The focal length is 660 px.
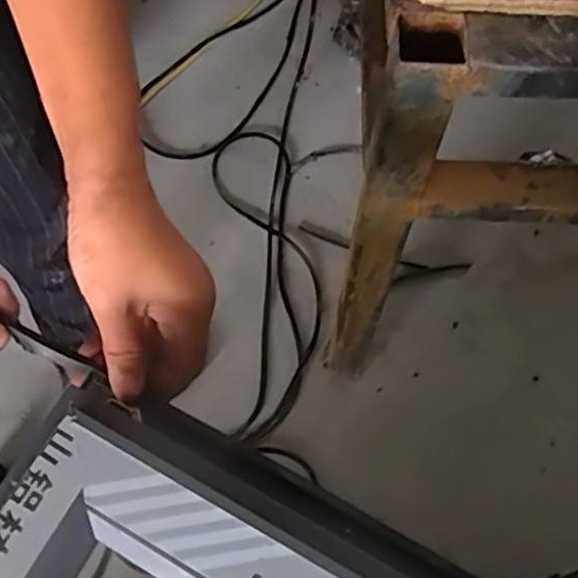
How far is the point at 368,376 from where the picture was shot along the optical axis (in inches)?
44.16

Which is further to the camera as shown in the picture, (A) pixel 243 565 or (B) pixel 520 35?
(B) pixel 520 35

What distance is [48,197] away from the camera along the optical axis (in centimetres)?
71.6

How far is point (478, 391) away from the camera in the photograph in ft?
3.662

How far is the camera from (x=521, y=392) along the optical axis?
110.8cm

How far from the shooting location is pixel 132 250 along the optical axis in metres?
0.327

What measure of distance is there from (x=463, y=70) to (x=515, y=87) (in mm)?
41

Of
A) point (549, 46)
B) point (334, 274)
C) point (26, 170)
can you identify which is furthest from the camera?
point (334, 274)

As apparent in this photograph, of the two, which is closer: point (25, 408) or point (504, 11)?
point (504, 11)

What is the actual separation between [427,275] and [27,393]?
28.06 inches

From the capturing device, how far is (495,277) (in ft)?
3.909

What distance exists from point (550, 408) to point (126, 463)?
964mm

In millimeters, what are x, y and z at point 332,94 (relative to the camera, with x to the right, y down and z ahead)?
(90, -403, 1368)

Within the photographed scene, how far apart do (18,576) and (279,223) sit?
1.006 m

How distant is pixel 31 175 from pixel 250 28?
926 mm

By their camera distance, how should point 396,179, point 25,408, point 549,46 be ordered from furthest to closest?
point 25,408, point 396,179, point 549,46

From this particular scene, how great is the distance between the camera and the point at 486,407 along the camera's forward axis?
1104 mm

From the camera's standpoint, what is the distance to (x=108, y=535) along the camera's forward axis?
26.8cm

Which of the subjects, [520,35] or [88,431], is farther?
[520,35]

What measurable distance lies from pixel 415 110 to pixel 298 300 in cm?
70.7

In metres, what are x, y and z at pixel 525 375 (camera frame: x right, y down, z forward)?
(0.392, 0.144, 1.120)

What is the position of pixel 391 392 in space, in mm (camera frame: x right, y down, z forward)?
(169, 172, 1116)

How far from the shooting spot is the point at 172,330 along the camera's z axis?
35.1 cm
